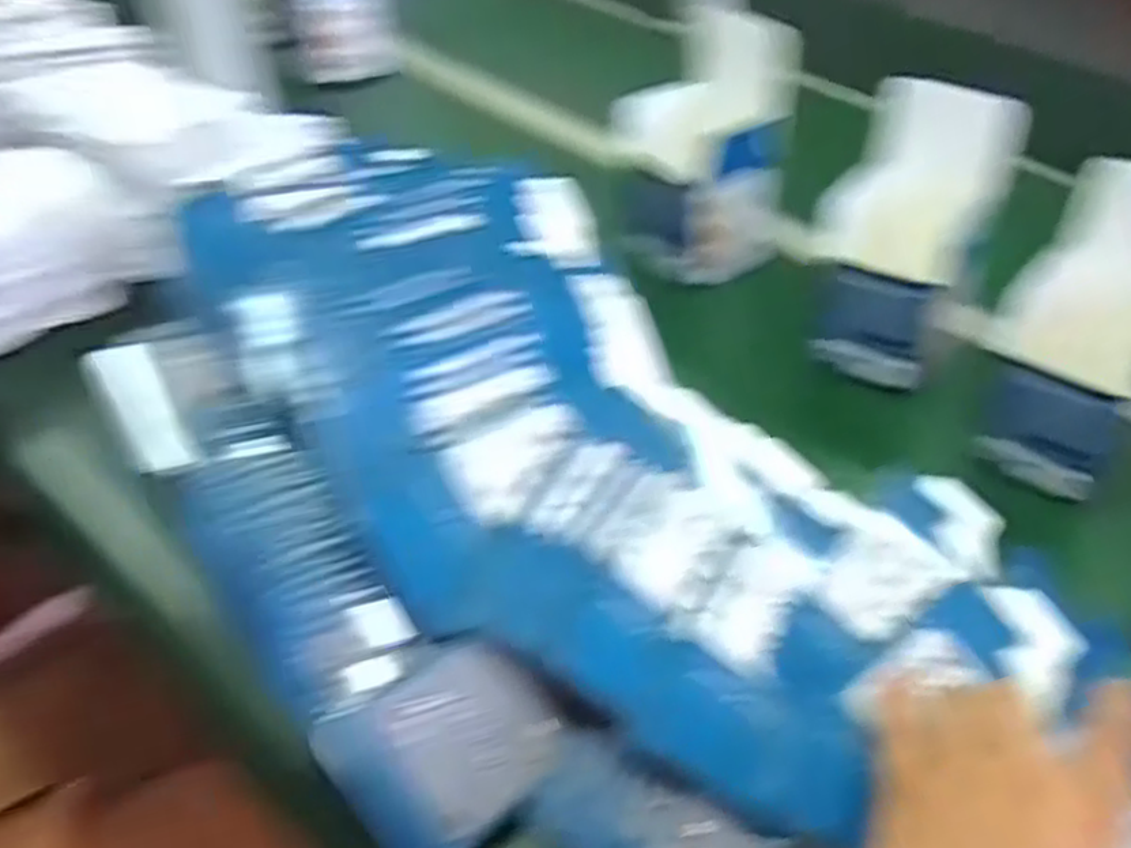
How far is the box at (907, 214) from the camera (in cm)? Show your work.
Edge pixels: (966, 87), (835, 371)
Real span ~ 21.1 cm
Span in the image = sqrt((966 - 835)**2 + (371 - 87)**2) = 313 px
Focal length ~ 970 px
Distance from the camera = focal length * real span / span in the image = 970 * 21.1 / 313 = 65.4 cm
